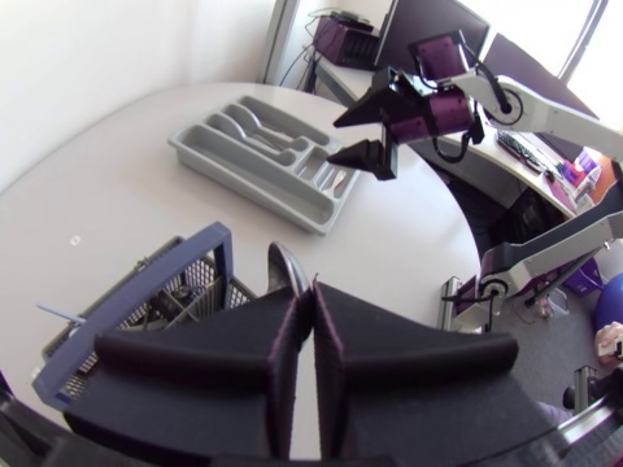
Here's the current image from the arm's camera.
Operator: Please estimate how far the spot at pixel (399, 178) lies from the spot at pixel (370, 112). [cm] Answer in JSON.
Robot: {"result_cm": 38.3}
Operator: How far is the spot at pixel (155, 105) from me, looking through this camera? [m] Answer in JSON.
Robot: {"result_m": 0.654}
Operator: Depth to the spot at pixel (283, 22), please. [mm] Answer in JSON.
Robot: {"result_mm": 727}
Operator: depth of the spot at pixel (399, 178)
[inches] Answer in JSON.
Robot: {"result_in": 28.9}
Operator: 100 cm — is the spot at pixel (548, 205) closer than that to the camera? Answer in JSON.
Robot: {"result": false}
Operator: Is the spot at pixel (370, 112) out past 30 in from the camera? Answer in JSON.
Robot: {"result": false}
